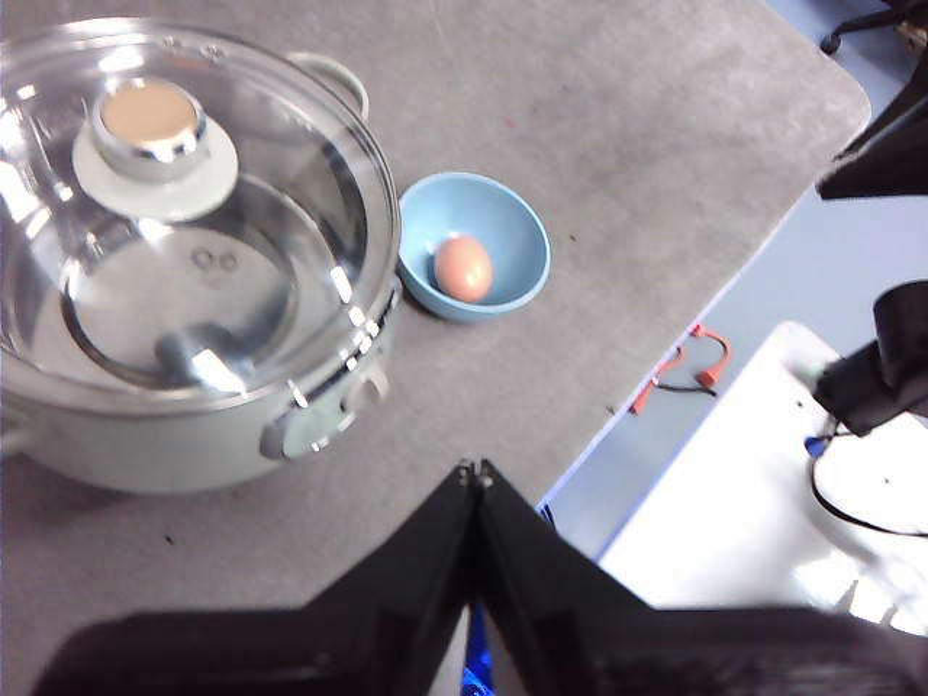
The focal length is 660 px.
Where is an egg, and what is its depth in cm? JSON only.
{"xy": [461, 260], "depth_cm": 49.3}
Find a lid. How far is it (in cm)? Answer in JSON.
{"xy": [123, 315], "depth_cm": 38.5}
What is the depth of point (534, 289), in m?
0.472
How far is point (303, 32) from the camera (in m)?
0.601
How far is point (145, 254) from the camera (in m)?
0.398
